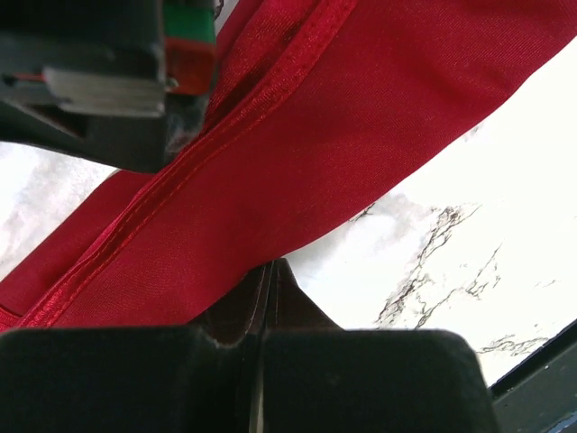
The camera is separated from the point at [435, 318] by 181 millimeters.
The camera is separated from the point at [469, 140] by 139 millimeters.
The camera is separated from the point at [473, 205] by 153 millimeters.
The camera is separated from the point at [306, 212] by 123 millimeters.
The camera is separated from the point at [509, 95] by 123 millimeters.
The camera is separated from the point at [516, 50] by 109 millimeters.
